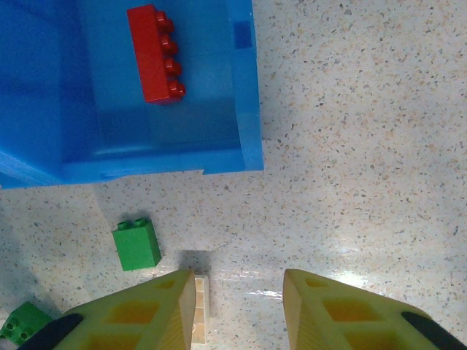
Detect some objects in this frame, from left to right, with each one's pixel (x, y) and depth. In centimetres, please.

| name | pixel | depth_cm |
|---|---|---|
| green toy block | [27, 319] | 27.5 |
| blue plastic bin | [73, 109] | 21.4 |
| green toy block | [136, 245] | 24.7 |
| red toy block | [150, 28] | 19.5 |

